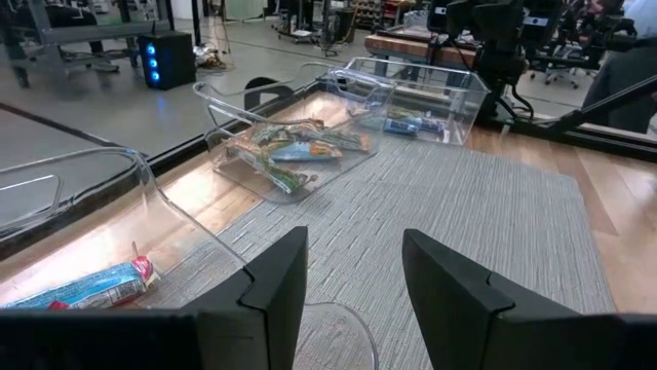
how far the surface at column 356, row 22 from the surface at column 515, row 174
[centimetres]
about 563 cm
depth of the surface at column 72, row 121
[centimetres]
about 254 cm
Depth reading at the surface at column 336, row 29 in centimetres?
about 513 cm
